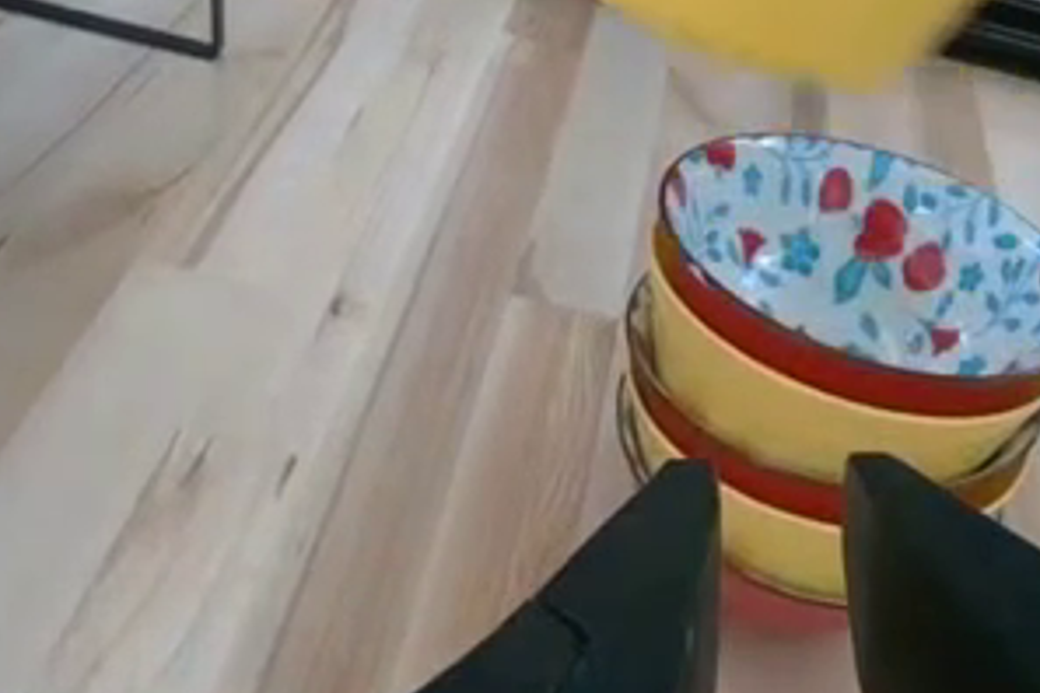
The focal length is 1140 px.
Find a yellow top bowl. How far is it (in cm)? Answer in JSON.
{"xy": [800, 428], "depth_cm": 27.4}
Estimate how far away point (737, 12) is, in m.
0.20
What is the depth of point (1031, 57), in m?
0.68
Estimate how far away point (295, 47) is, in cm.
52.9
